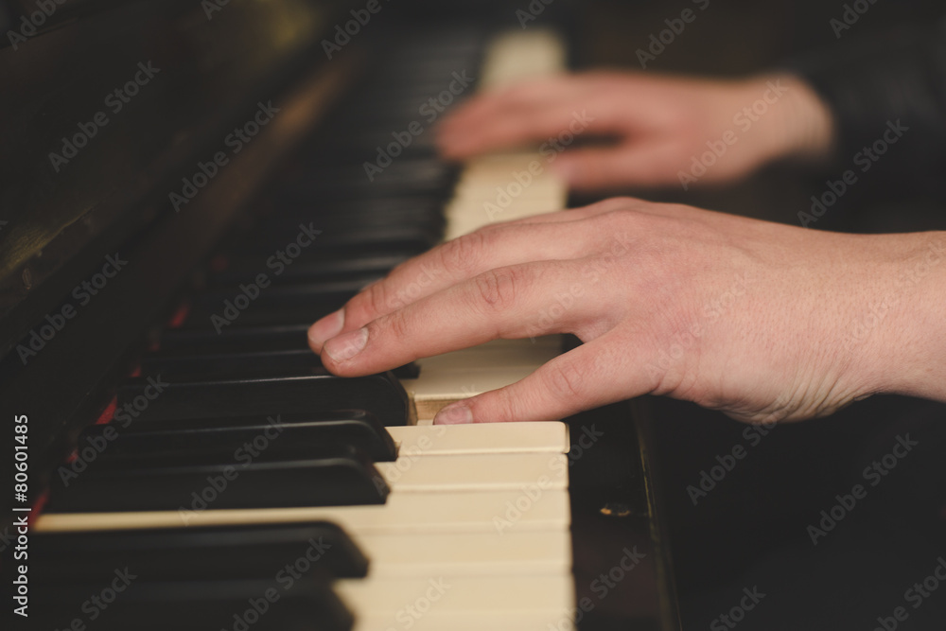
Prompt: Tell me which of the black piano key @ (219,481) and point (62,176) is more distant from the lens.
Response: Point (62,176)

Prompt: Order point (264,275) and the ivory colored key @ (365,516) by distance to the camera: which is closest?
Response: The ivory colored key @ (365,516)

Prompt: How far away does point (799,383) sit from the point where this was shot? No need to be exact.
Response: Approx. 0.29 m

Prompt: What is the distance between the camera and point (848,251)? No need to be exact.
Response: Approx. 0.31 m

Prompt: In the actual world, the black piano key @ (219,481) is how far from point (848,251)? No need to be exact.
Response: Approx. 0.21 m

